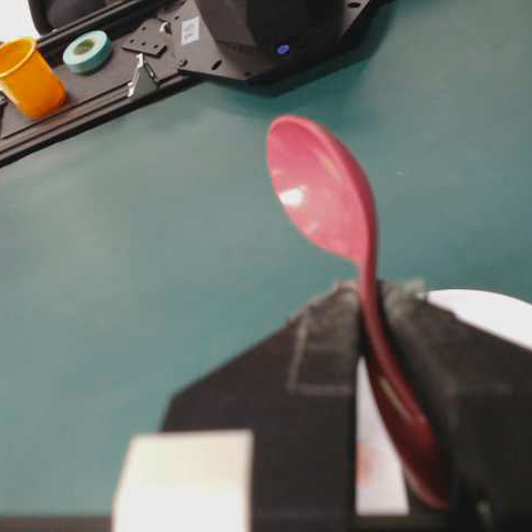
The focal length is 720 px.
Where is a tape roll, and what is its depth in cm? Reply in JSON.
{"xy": [87, 50], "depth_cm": 75.6}
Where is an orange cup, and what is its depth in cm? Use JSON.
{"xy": [22, 75], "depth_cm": 68.1}
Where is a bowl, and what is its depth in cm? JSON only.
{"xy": [525, 321], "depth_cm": 34.5}
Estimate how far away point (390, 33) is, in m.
0.605
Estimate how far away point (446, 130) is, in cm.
51.7
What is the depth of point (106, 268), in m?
0.549
